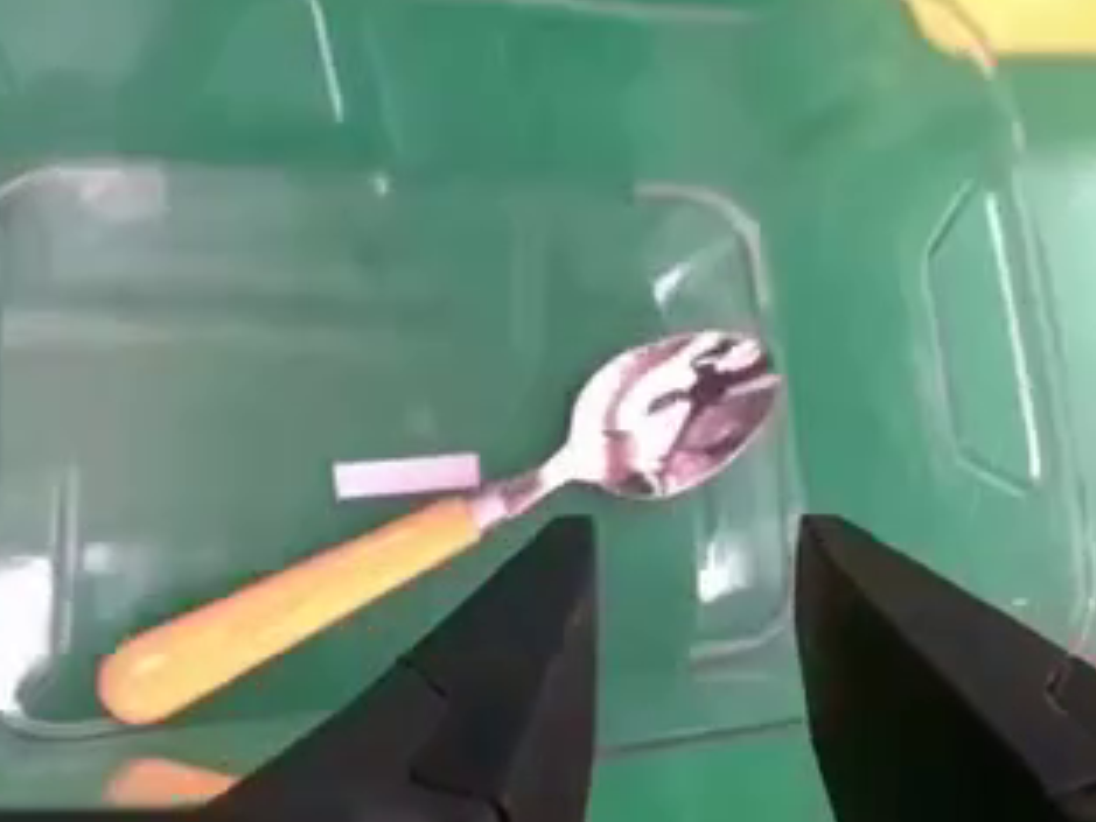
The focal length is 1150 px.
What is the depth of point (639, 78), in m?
0.363
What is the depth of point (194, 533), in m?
0.286
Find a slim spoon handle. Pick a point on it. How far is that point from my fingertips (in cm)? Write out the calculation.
Where the fingertips would meet: pixel (724, 576), depth ≈ 10.9 cm
Slim spoon handle: pixel (194, 652), depth ≈ 26.8 cm
Forward = object depth - fingertip depth = 26.8 - 10.9 = 15.9 cm
Right of the fingertips ≈ -10.9 cm
Down from the fingertips ≈ 4.5 cm
Distance = sqrt(forward^2 + right^2 + down^2) = sqrt(15.9^2 + (-10.9)^2 + 4.5^2) = 19.8 cm
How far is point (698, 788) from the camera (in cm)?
31.8
